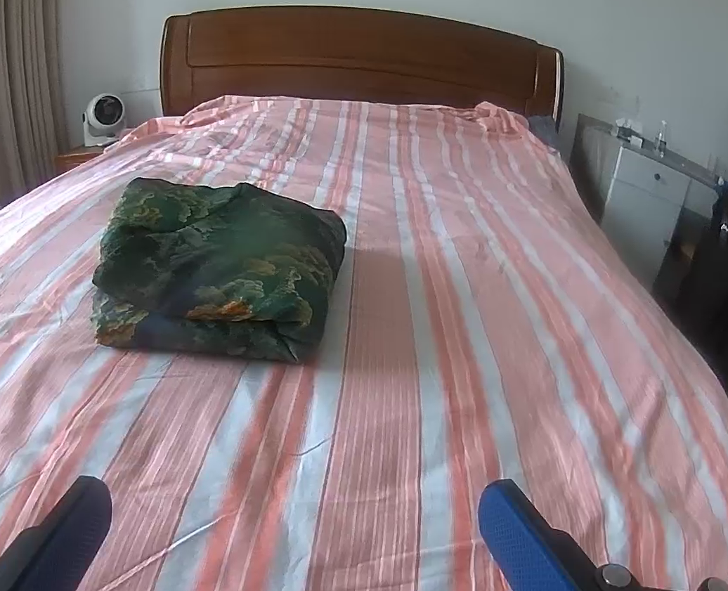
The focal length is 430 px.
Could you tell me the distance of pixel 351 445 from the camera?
38.3cm

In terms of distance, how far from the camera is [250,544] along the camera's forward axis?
279 millimetres

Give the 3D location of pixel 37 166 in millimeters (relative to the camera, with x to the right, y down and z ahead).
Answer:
(-1625, -739, 1712)

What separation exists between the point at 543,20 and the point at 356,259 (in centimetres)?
175.5

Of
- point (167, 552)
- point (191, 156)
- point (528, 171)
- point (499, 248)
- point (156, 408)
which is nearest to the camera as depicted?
point (167, 552)

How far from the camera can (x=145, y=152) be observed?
1.249 metres

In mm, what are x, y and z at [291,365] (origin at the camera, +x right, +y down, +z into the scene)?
(-78, 76, 466)

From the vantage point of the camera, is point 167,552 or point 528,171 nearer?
point 167,552

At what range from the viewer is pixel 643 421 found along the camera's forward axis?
17.94 inches

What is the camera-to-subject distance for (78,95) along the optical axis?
5.742ft

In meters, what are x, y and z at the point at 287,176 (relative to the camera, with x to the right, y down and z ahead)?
(-0.192, -0.313, 1.099)

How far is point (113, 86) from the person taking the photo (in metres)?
1.760

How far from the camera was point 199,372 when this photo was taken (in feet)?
1.426

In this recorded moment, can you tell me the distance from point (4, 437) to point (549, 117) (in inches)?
82.72

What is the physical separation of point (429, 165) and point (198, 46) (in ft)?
3.849

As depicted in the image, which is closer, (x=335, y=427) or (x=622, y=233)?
(x=335, y=427)

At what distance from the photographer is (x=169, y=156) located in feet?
3.872

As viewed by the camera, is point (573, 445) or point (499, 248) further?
point (499, 248)

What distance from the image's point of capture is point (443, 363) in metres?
0.507

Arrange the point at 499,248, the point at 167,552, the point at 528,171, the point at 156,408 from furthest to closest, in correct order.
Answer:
the point at 528,171 > the point at 499,248 > the point at 156,408 > the point at 167,552

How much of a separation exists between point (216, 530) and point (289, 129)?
142.6cm

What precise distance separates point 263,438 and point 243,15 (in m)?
1.862

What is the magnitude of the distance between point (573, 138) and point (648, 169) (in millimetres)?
470
